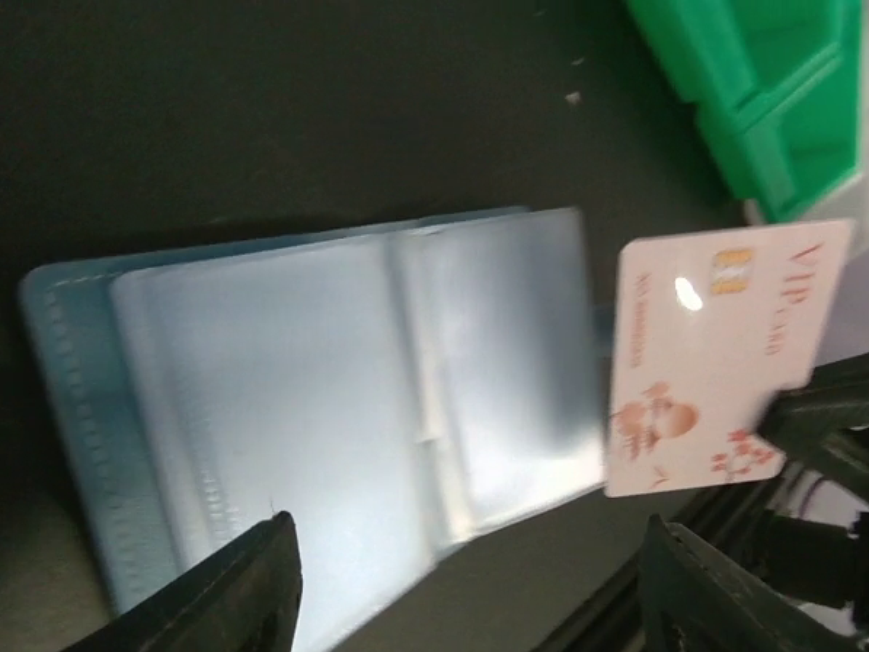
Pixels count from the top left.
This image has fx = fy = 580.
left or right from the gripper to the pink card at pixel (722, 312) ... right
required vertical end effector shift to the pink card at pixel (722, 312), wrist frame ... 0.8 inches up
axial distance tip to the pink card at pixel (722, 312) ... 2.3 inches
